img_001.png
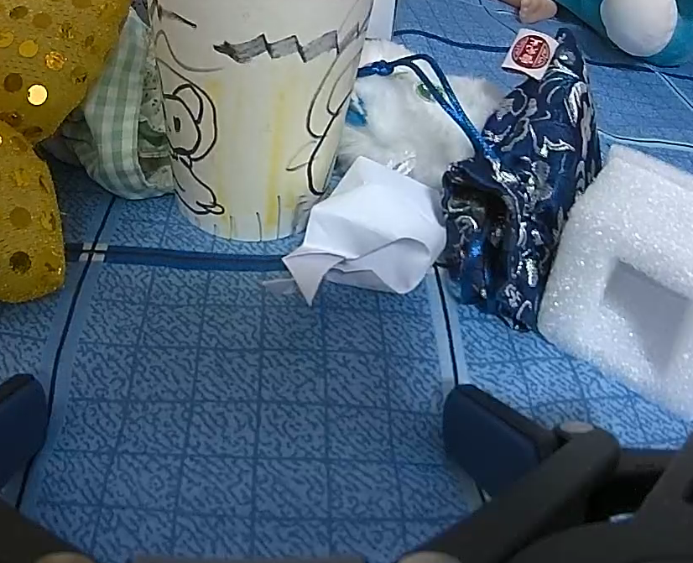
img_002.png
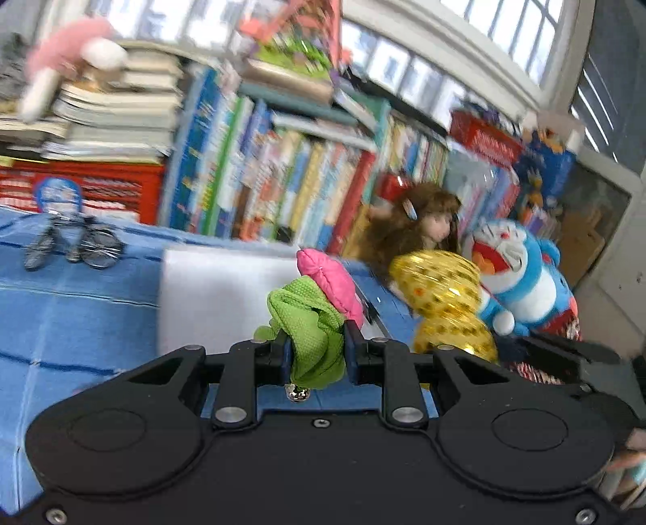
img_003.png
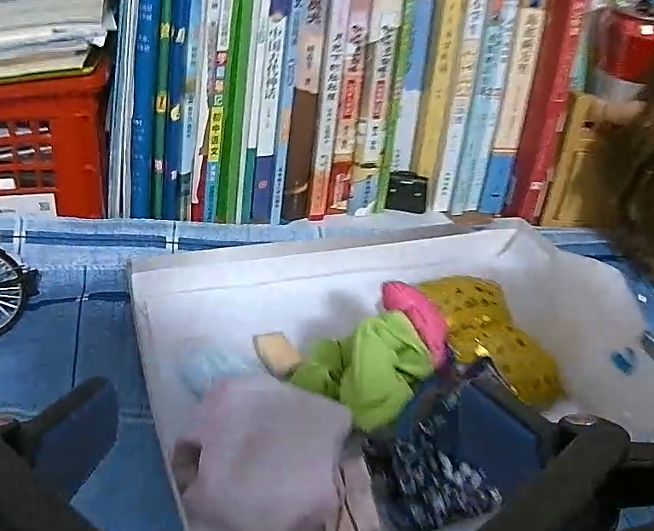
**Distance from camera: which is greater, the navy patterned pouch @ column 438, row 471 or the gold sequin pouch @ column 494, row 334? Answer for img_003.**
the gold sequin pouch

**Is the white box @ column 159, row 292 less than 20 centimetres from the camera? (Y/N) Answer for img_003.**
N

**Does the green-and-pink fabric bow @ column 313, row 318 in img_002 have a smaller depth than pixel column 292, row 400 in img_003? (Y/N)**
Y

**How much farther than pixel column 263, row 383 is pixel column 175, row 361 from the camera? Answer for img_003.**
6.9 centimetres

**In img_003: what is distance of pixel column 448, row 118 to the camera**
51.3 centimetres

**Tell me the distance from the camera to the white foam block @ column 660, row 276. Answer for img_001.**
15.4 centimetres

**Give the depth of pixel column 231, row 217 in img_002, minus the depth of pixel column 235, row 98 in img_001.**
37.0 centimetres

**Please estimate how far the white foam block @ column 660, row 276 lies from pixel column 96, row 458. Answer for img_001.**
15.0 centimetres

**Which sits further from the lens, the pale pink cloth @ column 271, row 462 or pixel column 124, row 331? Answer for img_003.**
pixel column 124, row 331

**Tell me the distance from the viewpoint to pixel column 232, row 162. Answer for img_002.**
47.1 centimetres

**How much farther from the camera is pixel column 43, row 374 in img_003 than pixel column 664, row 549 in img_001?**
26.6 centimetres

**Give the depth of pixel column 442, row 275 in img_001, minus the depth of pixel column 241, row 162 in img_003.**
-27.3 centimetres

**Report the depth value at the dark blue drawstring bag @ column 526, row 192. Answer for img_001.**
17.2 centimetres

